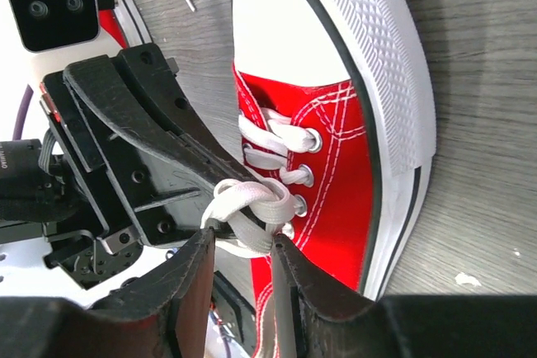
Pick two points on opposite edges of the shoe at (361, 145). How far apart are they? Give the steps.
Physical span ≈ 8.0 cm
Endpoints: (243, 134), (434, 152)
Apparent span = √((434 - 243)² + (152 - 134)²) = 192 px
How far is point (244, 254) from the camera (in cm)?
15.7
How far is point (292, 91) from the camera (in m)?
0.134
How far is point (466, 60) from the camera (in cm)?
11.7
